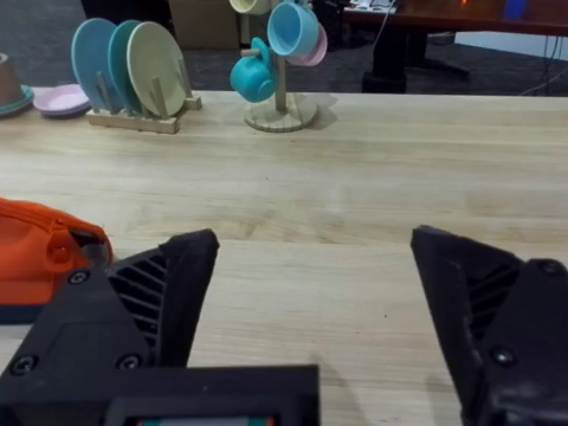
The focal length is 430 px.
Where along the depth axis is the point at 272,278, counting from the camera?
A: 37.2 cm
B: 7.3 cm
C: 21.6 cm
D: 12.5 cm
A
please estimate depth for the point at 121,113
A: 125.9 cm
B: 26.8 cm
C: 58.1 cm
C
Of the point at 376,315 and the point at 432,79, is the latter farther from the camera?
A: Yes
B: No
A
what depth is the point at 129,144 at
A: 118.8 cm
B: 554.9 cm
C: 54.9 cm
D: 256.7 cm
C
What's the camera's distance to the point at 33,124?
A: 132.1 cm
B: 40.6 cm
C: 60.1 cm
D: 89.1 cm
C
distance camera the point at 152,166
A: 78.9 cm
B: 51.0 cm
B
